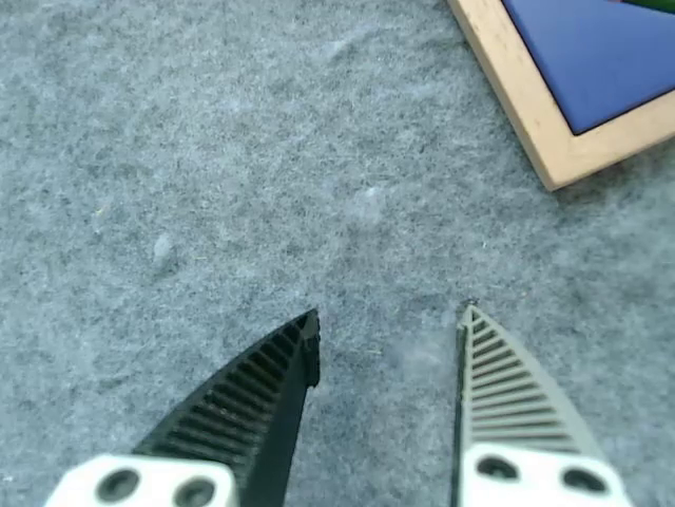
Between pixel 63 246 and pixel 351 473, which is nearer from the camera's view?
pixel 351 473

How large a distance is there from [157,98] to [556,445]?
0.142 metres

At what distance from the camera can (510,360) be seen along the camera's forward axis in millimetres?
101

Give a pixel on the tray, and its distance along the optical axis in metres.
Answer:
(519, 100), 0.123 metres

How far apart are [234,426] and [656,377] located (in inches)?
4.14

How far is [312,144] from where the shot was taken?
0.463ft

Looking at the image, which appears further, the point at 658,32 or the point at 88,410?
the point at 88,410

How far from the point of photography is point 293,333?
121 millimetres

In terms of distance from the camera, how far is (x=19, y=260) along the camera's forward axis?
0.514ft

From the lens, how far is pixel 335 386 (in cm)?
13.6

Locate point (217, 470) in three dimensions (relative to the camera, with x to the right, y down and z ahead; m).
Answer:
(-0.018, 0.033, 0.074)

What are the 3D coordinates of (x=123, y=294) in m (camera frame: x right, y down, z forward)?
(-0.066, 0.012, 0.149)

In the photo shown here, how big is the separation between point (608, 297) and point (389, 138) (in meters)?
0.072

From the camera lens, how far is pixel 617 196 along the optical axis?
0.126 meters

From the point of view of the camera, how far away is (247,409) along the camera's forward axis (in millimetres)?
95

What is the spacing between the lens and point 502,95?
127 millimetres

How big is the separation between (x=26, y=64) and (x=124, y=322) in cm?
9.4
